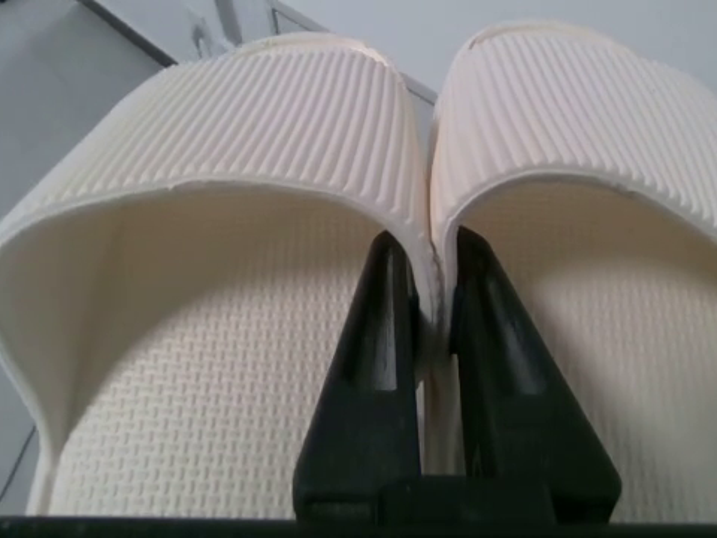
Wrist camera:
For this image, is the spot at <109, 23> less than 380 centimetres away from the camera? yes
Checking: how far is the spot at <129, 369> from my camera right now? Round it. 13 centimetres
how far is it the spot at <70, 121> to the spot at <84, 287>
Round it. 174 centimetres
